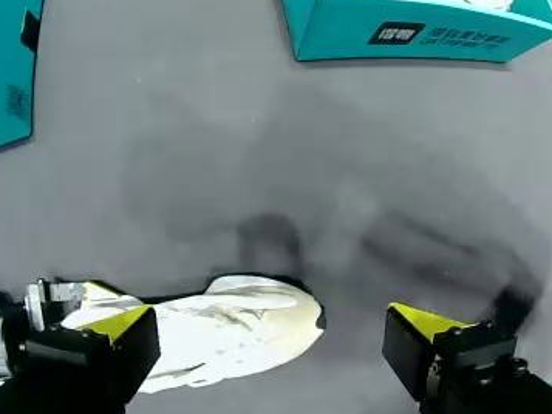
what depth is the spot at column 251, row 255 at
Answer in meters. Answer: That's 0.364 meters.
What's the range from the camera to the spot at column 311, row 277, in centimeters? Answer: It's about 36.9 centimeters away.
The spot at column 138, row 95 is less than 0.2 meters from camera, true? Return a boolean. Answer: False
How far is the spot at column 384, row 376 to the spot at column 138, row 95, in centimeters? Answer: About 47.3 centimeters apart.
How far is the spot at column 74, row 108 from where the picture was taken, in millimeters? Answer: 348 millimeters, roughly.
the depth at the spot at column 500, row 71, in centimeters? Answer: Approximately 40.4 centimeters.
